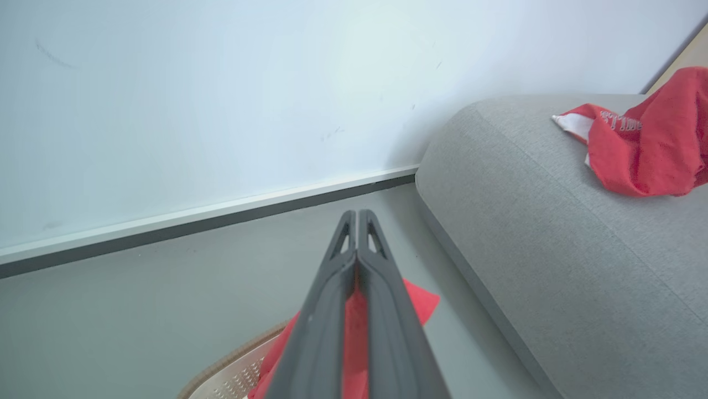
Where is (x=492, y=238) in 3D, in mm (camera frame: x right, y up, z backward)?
(239, -45, -457)

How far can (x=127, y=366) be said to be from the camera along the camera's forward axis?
38.3 centimetres

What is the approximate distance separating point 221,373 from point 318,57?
462 mm

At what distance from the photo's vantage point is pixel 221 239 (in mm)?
548

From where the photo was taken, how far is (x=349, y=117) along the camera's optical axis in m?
0.533

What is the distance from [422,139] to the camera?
2.246 ft

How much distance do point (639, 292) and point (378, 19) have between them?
523 mm

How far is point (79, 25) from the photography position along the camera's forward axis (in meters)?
0.275

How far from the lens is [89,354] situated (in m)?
0.379

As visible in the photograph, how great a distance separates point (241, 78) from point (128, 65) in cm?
13.8

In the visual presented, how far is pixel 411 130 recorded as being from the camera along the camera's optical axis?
640 mm

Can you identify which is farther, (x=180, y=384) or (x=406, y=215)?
(x=406, y=215)

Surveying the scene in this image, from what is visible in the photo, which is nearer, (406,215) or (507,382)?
(507,382)

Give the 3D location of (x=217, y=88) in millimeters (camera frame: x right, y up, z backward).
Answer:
(-199, 182, -390)

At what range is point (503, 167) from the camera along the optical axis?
0.438 meters

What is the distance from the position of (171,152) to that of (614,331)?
0.680 metres

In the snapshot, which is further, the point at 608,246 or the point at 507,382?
the point at 507,382
